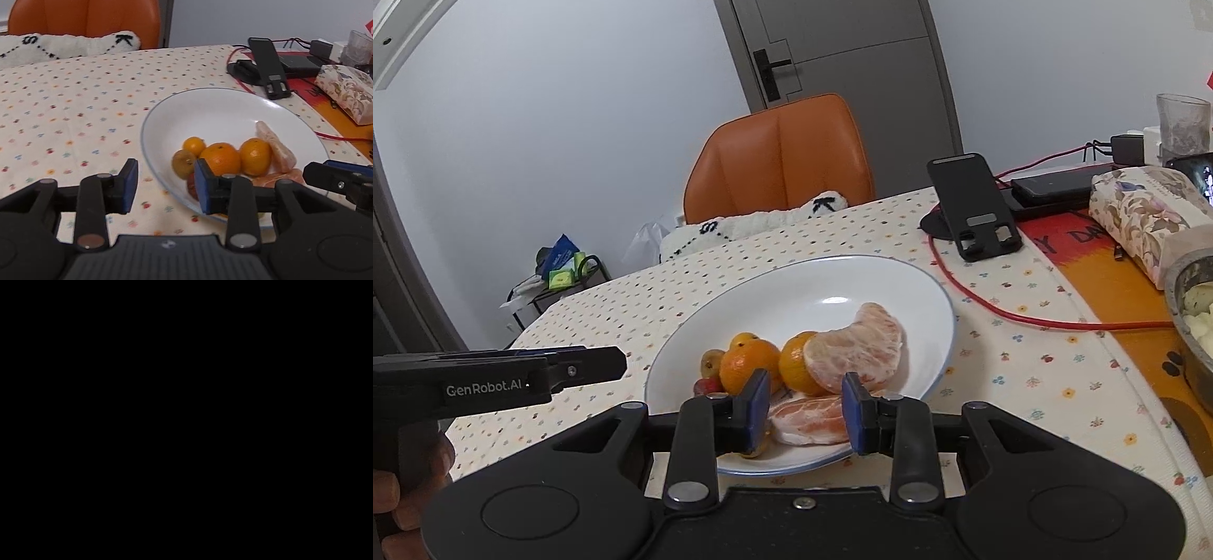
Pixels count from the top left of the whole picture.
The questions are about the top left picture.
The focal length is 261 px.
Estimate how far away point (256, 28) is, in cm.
112.8
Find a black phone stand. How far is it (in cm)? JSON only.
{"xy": [271, 72], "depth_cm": 42.3}
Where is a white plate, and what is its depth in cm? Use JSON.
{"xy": [223, 107], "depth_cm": 32.8}
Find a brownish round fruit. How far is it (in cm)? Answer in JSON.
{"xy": [184, 163], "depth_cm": 23.6}
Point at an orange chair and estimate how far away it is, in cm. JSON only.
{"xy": [85, 5], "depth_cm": 73.6}
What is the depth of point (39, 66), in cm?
42.6
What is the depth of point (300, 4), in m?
0.875
